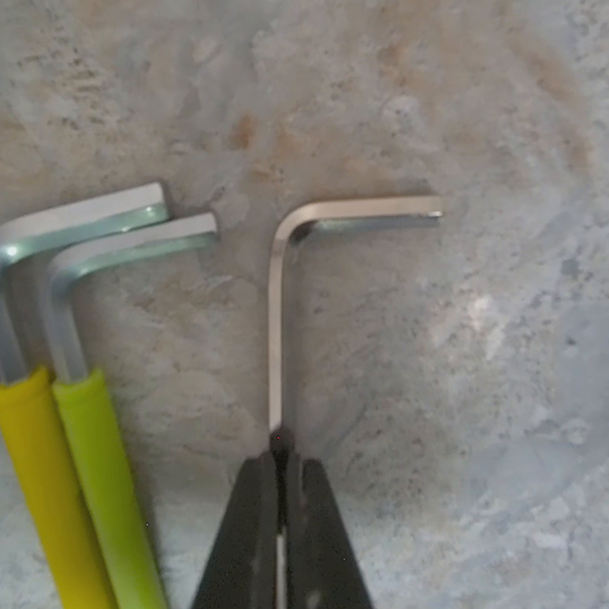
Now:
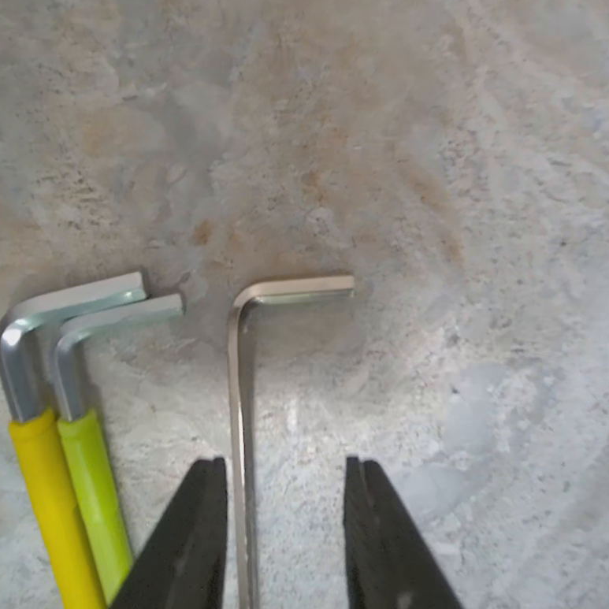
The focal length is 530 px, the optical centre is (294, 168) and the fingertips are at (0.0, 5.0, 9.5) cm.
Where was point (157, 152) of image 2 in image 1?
[181, 20]
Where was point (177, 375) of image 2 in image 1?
[208, 323]
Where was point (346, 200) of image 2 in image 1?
[437, 85]
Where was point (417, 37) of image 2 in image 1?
out of view
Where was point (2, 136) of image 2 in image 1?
out of view
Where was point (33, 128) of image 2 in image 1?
out of view
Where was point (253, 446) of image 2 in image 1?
[305, 415]
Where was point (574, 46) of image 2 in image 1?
out of view
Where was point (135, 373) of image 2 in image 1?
[154, 322]
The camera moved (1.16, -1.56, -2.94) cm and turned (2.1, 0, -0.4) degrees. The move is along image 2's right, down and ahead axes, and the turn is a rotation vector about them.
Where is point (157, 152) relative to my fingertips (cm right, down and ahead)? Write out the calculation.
Match in image 1: (181, 20)
Lens distortion: small
Without the rotation = (181, 20) rotated by (-2.1, 0, 0.4) degrees = (183, 40)
Disparity in y = 40 − 152 = -112 px
Pixels from centre = 40 − 168 = -128 px
Depth = (focal length × move down − pixels from centre × move ahead) / disparity = (530 × (-1.56) − (-128) × (-2.94)) / (-112) = (-826.8 − 376.32) / (-112) = -1203.12 / (-112) = 10.7 cm
Right of the camera = (x − centre x) × depth / focal length = (157 − 294) × 10.7 / 530 = -2.8 cm
Down from the camera = (y − centre y) × depth / focal length = (152 − 168) × 10.7 / 530 = -0.3 cm
From the fingertips = (right, down, depth) − fingertips = (-2.8, -0.3, 10.7) − (0.0, 5.0, 9.5) = (-2.8, -5.3, 1.2) cm
Would closing now pinch that exact spot? no
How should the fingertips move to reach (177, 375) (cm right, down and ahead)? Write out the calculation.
Match in image 1: (208, 323)
Lens distortion: small, but non-square pixels can throw off triangulation
Estimated depth ≈ 12.1 cm
Right of the camera ≈ -2.6 cm
Down from the camera ≈ 4.4 cm
From the fingertips = (right, down, depth) − fingertips = (-2.6, 4.4, 12.1) − (0.0, 5.0, 9.5) = (-2.6, -0.6, 2.6) cm
Would closing now pinch that exact spot? no
